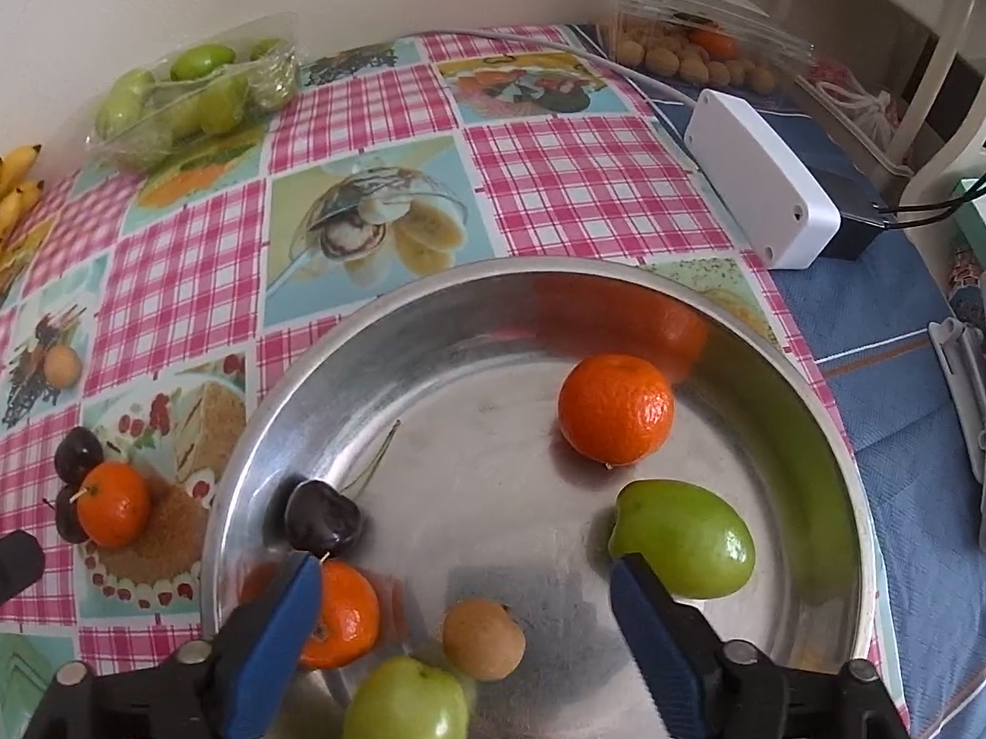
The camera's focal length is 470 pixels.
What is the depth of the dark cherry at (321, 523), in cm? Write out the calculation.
True size: about 2.7 cm
Edge pixels: (288, 500), (353, 545)
Size in the image = sqrt((353 - 288)^2 + (545 - 500)^2) = 79 px
Depth = focal length * true size / size in the image = 470 * 2.7 / 79 = 16.1 cm
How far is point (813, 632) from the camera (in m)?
0.127
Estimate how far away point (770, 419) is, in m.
0.151
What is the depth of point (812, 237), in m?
0.169
